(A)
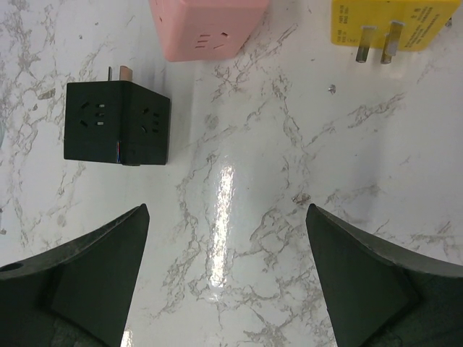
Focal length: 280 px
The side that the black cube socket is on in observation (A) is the left.
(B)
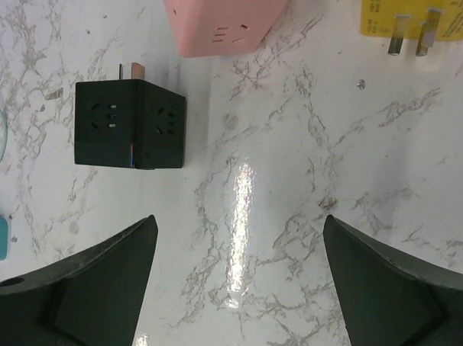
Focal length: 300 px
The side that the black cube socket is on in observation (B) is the left.
